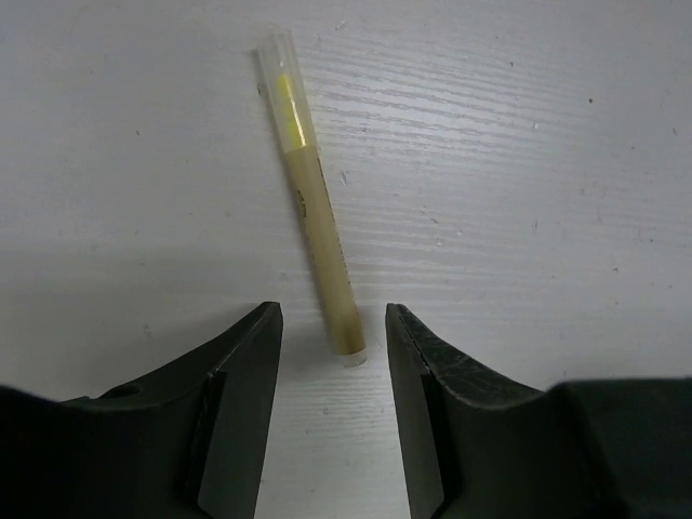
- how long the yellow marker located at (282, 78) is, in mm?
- 125 millimeters
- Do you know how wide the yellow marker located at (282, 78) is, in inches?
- 0.4 inches
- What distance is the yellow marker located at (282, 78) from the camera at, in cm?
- 14.9 centimeters
